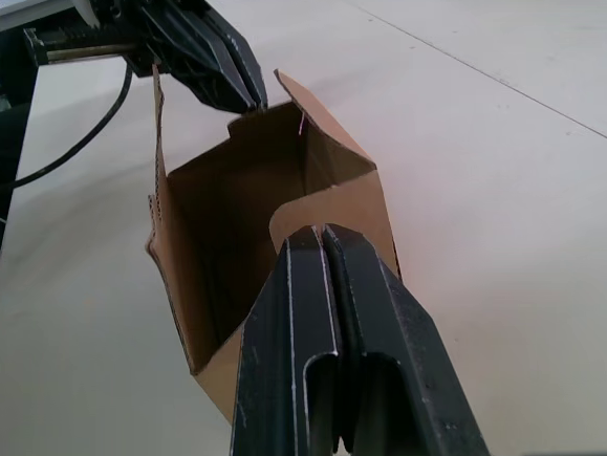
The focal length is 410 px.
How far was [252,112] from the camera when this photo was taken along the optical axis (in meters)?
0.172

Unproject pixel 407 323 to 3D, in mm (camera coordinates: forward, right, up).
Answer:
(64, 16, -15)

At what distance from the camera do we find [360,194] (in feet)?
0.357

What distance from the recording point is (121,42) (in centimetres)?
18.9

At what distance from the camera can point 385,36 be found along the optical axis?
1.379 ft

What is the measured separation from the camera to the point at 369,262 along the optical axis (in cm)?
7.3

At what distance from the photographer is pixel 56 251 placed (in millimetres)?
253

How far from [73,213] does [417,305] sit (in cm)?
27.5

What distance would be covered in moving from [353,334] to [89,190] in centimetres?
28.6

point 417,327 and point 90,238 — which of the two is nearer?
point 417,327

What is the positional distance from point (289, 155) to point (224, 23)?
0.063 m

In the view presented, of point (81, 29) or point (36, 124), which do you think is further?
point (36, 124)

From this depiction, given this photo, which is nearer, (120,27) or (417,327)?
(417,327)

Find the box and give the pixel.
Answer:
(238, 209)

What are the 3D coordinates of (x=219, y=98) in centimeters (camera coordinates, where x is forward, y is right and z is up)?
(16.7, -3.4, 5.3)

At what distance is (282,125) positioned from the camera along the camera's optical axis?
17.8cm

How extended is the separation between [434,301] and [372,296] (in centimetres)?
12.6

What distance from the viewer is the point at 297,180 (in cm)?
19.8
